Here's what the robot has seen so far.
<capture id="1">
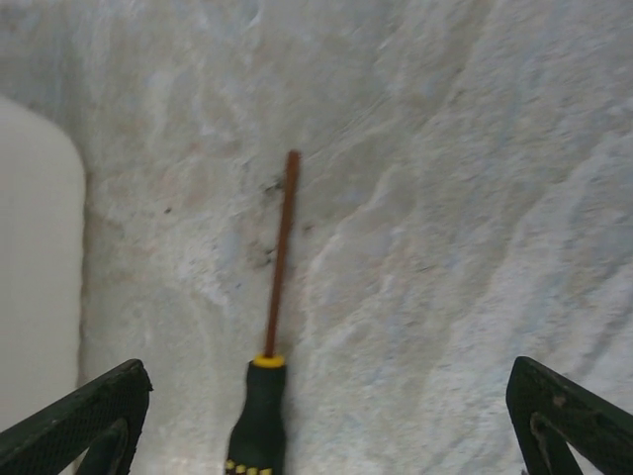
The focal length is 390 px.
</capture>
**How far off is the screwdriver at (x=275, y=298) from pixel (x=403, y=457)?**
Somewhere around 3.7 inches.

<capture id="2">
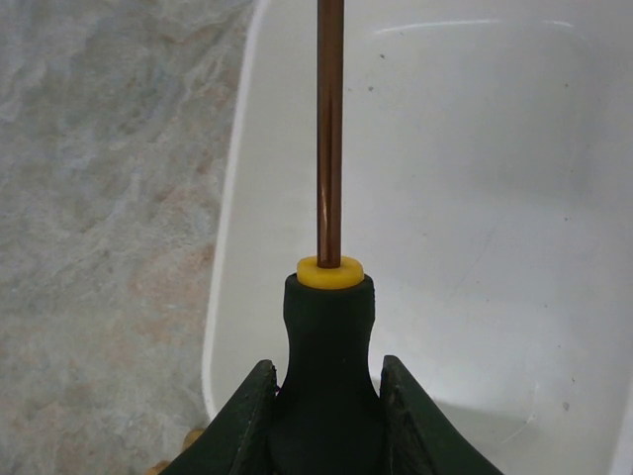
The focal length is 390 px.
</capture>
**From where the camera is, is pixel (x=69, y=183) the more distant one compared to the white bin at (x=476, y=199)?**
Yes.

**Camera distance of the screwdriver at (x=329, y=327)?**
Roughly 3.1 inches from the viewpoint.

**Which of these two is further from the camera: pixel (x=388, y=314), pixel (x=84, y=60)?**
Pixel (x=84, y=60) is the farther one.

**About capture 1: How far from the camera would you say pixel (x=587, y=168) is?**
I'd say 6.5 inches.

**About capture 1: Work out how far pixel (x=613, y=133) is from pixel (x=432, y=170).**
Estimated: 3.0 inches.

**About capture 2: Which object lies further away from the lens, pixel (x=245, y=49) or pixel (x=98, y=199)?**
Pixel (x=98, y=199) sits farther back.

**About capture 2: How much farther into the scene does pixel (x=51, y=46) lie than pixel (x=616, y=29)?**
6.8 inches, approximately.

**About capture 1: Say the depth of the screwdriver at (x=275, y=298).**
Maybe 7.3 inches.

